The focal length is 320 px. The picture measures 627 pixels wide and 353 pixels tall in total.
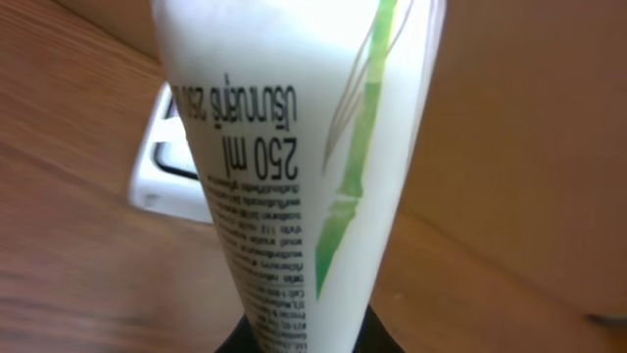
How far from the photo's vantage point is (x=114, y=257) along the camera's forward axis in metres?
0.301

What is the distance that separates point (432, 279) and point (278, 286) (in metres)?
0.447

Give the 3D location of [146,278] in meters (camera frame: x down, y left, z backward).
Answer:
(0.100, 0.159, -0.306)

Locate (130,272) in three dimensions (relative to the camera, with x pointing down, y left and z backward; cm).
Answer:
(9.3, 17.2, -30.2)

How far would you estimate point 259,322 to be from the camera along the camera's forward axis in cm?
6.5

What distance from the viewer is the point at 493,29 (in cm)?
24.4

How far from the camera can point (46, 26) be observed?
0.348 meters

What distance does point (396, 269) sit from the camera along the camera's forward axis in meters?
0.431

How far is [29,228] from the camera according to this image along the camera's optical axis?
0.924ft

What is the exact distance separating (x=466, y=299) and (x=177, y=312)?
39.4 centimetres

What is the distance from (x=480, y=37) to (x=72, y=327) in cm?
41.7

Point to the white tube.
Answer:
(305,167)

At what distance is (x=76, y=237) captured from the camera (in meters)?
0.294

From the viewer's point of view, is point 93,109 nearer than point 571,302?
Yes

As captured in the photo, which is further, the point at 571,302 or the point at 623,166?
the point at 571,302

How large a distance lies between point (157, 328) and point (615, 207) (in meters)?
0.503

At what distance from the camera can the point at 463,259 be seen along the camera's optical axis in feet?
1.603

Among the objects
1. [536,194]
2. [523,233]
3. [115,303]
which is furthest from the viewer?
[523,233]
